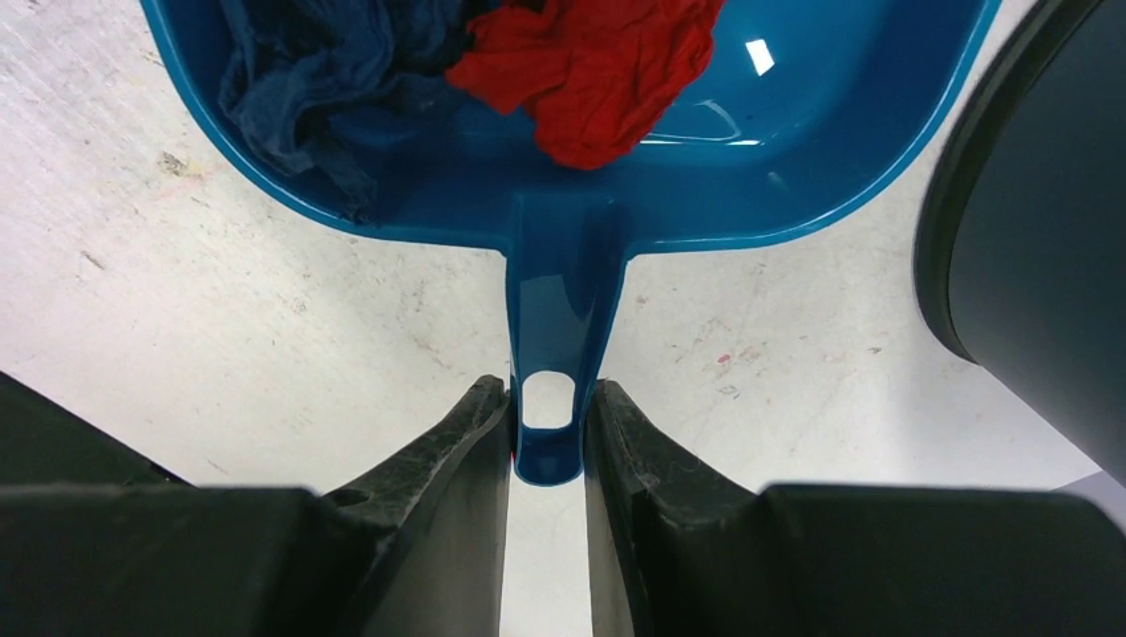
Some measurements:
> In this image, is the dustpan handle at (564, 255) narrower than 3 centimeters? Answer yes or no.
yes
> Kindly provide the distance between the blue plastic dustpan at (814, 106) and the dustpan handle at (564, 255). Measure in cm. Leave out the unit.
5.3
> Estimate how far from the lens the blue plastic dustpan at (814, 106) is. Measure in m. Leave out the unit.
0.105
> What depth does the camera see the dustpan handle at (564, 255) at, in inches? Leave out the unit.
4.1
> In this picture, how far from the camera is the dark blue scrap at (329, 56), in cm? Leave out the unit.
8.3
